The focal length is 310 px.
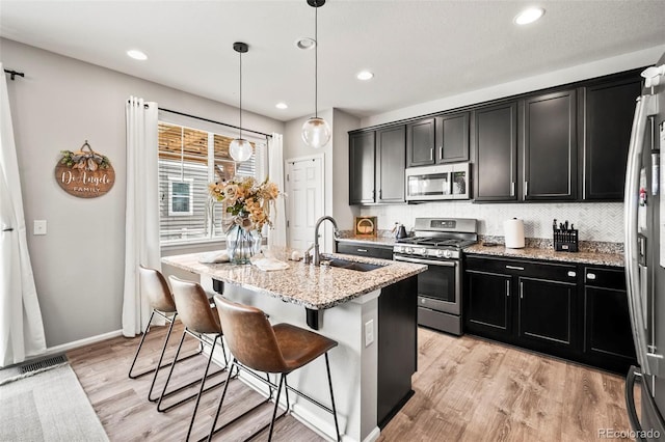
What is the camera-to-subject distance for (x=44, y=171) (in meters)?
2.77

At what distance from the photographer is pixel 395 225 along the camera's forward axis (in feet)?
14.7

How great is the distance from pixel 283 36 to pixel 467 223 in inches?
115

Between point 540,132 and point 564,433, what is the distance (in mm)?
2545

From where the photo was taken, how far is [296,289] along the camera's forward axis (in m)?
1.57

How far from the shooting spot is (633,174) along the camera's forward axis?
1099mm

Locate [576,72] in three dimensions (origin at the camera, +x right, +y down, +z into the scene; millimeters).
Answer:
(2429, -1486, 3059)

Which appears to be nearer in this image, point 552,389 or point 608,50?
point 552,389

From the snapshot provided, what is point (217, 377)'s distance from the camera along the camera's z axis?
245cm

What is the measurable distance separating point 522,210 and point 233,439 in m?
3.48

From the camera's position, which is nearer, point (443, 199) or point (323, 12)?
point (323, 12)

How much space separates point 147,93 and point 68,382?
9.38ft

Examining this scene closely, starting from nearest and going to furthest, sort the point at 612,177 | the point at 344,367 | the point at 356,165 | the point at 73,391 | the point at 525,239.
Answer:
1. the point at 344,367
2. the point at 73,391
3. the point at 612,177
4. the point at 525,239
5. the point at 356,165

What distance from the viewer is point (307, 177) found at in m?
4.69

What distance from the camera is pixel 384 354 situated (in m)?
1.87

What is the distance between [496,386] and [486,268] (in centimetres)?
114

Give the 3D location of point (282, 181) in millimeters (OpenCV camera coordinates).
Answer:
(-785, -623, 4781)

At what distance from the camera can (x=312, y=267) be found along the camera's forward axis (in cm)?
221

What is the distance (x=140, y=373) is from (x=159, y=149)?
2410 mm

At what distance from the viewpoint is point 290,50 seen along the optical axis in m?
2.75

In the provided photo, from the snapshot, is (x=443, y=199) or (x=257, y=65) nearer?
(x=257, y=65)

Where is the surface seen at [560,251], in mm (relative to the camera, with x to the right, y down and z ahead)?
(2220, 298, 2986)

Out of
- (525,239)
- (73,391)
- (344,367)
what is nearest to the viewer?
(344,367)
